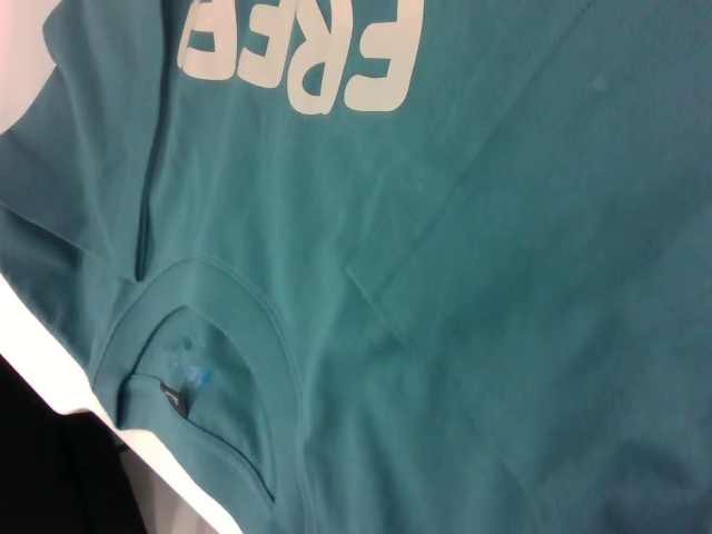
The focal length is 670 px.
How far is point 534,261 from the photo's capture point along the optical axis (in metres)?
0.211

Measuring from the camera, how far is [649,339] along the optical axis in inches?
7.36

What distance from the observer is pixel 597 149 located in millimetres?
197

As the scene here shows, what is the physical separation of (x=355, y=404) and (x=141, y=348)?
0.173 metres

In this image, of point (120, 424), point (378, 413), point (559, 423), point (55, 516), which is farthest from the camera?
point (55, 516)

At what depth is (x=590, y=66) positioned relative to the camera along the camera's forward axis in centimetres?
19.7

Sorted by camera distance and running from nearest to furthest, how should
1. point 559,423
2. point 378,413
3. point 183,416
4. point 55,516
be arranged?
point 559,423 → point 378,413 → point 183,416 → point 55,516

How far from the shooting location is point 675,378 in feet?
0.598

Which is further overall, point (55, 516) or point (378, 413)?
point (55, 516)

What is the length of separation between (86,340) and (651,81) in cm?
37.2

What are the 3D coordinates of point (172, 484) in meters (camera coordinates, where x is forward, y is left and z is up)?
(0.372, 0.103, -0.117)

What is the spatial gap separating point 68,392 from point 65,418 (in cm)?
35.1

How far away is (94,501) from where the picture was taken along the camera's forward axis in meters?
0.766

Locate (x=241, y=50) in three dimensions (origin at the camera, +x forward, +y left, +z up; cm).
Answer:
(32.1, 5.7, 10.4)

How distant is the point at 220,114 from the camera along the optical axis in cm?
33.2

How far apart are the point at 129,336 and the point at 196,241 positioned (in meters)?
0.088

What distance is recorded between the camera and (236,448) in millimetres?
321

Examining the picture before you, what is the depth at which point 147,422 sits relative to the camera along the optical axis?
38.0 cm

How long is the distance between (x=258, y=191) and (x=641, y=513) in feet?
0.665

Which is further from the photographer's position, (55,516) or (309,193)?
(55,516)

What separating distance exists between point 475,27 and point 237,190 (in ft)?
0.467

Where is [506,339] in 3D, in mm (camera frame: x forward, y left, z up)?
(218, -47, -23)

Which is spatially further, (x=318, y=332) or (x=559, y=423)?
(x=318, y=332)
